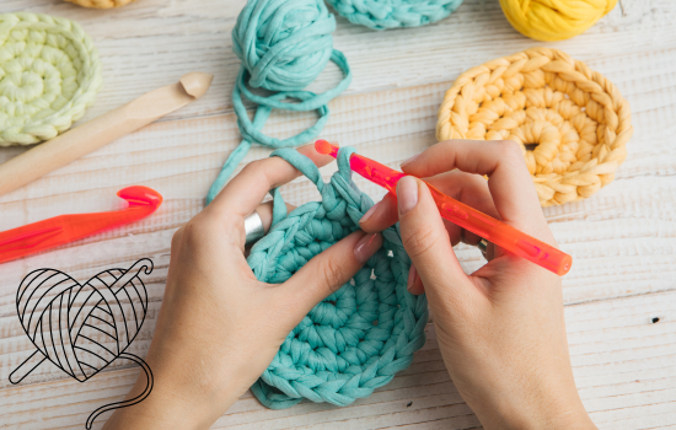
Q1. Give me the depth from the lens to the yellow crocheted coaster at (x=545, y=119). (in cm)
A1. 35.0 centimetres

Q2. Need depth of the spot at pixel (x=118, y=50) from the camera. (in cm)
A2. 37.4 centimetres

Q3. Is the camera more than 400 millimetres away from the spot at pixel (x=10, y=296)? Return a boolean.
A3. false

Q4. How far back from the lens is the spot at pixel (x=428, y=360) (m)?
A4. 0.306 metres

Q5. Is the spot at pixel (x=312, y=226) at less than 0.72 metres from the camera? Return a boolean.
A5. true

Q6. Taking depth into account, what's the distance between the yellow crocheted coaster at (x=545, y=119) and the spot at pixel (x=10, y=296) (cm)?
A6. 29.3 centimetres

